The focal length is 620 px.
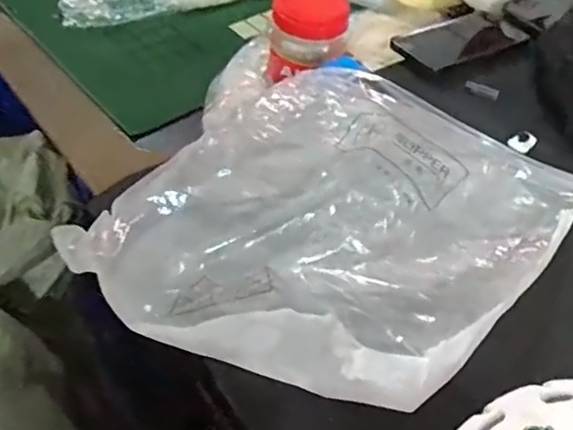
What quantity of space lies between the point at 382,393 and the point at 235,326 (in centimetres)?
10.7

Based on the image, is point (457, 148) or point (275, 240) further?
point (457, 148)

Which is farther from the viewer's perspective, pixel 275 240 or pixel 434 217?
pixel 434 217

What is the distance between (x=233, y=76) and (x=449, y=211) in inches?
14.61

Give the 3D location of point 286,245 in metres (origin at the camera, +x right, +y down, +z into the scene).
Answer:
(0.000, 0.023, 0.464)

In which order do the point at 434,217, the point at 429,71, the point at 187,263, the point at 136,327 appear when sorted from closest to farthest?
the point at 136,327, the point at 187,263, the point at 434,217, the point at 429,71

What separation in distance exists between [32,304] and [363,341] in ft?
1.679

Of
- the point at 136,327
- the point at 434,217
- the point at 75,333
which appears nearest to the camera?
the point at 136,327

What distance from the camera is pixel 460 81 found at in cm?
66.9

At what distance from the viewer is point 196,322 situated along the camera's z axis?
418 millimetres

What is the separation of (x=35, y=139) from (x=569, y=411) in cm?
69.3

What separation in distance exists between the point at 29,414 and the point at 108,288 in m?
0.378

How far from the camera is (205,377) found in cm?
72.6

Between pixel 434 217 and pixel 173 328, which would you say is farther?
pixel 434 217

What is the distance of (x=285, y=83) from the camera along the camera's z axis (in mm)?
630

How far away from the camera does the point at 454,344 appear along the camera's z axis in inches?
15.02

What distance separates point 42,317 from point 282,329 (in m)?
0.443

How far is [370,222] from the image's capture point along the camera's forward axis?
0.497 meters

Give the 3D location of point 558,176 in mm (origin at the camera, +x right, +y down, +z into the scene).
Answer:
(239, -33, 546)

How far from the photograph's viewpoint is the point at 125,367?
2.387 feet

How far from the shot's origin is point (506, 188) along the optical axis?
536 millimetres

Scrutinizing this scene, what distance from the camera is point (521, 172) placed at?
54.9 centimetres

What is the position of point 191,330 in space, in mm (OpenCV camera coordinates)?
(-64, 78, 414)
